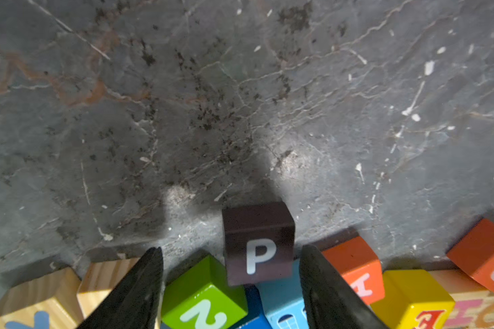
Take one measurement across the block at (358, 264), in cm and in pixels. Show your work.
Physical span ≈ 3.2 cm
Endpoints: (340, 243), (384, 294)
Span in pixels = √((384 - 340)² + (294 - 243)²) = 67 px
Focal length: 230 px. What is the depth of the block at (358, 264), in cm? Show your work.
Distance = focal length · physical span / span in pixels = 230 · 3.2 / 67 = 11.0 cm
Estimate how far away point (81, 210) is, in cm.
9.2
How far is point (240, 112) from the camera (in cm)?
8.7
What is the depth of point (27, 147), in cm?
8.1
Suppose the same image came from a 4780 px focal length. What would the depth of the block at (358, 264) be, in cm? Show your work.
Distance = focal length · physical span / span in pixels = 4780 · 3.2 / 67 = 228.3 cm
